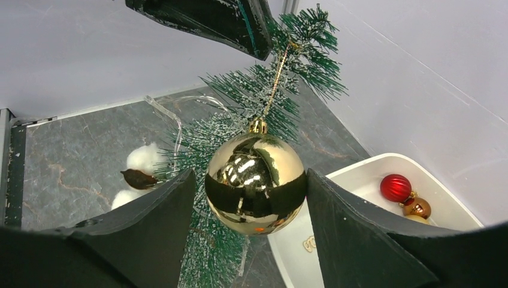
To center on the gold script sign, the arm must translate right.
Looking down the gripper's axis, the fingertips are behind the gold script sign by 2.8 in.
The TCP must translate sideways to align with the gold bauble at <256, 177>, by 0.1 in right.
